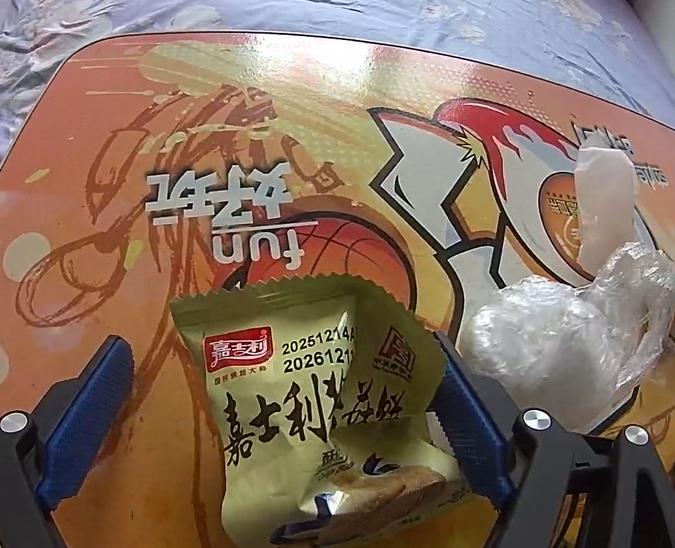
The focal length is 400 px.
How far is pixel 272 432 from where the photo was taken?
0.08 metres

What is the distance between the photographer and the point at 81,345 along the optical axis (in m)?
0.11

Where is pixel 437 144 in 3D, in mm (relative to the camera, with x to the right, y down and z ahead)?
(46, -56, 167)

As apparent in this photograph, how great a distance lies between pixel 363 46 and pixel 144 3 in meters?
0.61

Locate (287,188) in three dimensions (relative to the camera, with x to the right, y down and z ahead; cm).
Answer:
(-1.9, -3.2, 14.5)

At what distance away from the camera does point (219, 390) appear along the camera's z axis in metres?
0.08

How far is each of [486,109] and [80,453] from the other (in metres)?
0.22

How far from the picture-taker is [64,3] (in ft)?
1.66

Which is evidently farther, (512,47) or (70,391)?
(512,47)

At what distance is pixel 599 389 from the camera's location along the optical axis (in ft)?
0.32

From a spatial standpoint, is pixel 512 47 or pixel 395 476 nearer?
pixel 395 476

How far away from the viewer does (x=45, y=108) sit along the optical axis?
0.475ft

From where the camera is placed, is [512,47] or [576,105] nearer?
[576,105]

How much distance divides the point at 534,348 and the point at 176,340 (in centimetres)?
10.6

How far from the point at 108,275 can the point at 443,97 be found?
6.79 inches

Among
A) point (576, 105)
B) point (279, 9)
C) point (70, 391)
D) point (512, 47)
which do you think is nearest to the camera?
point (70, 391)

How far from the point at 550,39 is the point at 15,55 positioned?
113.2 cm

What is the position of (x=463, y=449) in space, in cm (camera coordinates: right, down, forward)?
(3.0, 4.1, 8.4)

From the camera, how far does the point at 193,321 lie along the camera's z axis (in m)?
0.09

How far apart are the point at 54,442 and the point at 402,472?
0.242 feet

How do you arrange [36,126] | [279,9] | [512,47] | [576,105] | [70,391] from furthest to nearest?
[512,47] > [279,9] > [576,105] > [36,126] > [70,391]

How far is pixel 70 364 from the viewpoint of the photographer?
0.11 m

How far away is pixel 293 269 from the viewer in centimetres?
13.3
